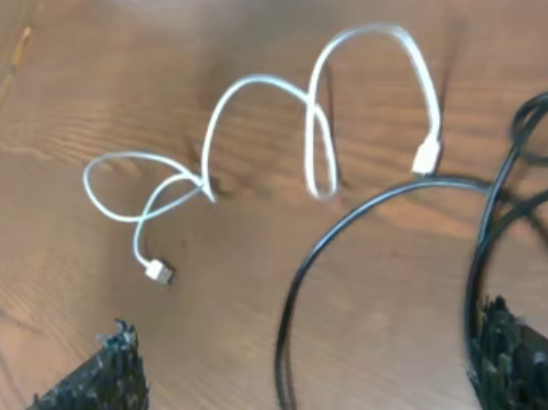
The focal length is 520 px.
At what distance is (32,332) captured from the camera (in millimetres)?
561

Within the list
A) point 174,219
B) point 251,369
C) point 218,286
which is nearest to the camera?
point 251,369

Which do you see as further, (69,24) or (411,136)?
(69,24)

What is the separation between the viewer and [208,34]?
49.4 cm

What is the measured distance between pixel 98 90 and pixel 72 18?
0.213 meters

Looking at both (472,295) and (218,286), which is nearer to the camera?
(472,295)

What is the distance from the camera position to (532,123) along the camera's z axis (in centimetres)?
25.9

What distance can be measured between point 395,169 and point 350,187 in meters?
0.033

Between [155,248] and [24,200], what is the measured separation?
1.045 ft

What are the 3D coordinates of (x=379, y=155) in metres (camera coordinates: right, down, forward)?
(0.066, -0.031, 0.320)

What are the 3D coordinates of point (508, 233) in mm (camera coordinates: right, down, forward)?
(117, 14, 253)

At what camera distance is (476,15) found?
0.299m

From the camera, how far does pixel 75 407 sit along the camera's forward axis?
2.94 inches

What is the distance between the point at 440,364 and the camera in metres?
0.259

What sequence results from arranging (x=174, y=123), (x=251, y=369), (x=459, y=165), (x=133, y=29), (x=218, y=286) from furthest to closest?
(x=133, y=29) → (x=174, y=123) → (x=218, y=286) → (x=251, y=369) → (x=459, y=165)

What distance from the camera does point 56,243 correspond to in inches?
22.94

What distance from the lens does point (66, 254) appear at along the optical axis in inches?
22.07

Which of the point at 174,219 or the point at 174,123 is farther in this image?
the point at 174,123

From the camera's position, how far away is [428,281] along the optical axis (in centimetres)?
27.5

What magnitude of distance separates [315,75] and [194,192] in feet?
0.462

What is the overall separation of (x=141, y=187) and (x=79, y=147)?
0.544 ft

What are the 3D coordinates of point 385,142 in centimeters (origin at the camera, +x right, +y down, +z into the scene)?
(7.0, -3.9, 31.8)

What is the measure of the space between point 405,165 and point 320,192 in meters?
0.062
